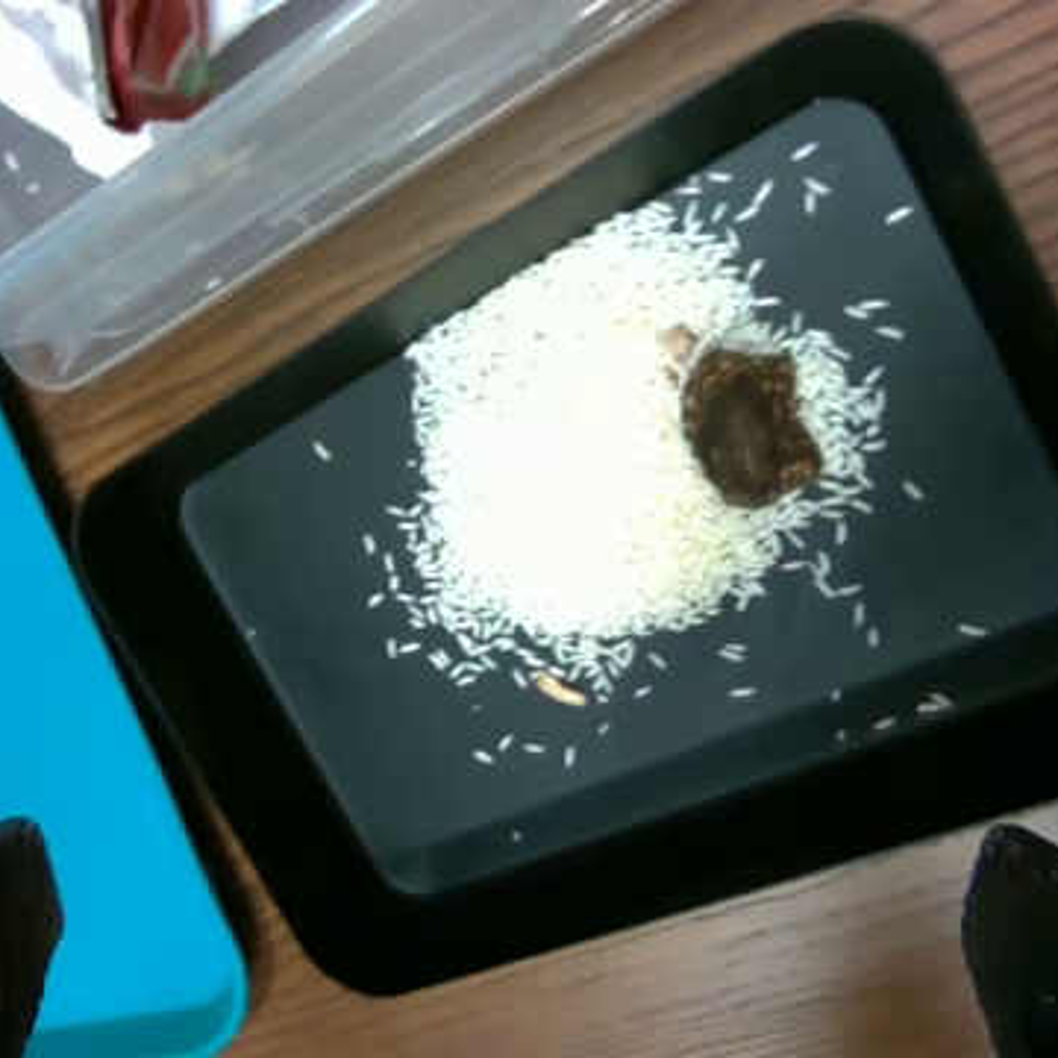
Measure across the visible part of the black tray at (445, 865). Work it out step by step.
True size ≈ 20.3 cm
Opposite edges: (471, 239), (787, 873)
Size in pixels = sqrt((787 - 471)^2 + (873 - 239)^2) = 708 px
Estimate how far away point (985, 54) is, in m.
0.228
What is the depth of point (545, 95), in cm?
25.9
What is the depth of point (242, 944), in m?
0.365
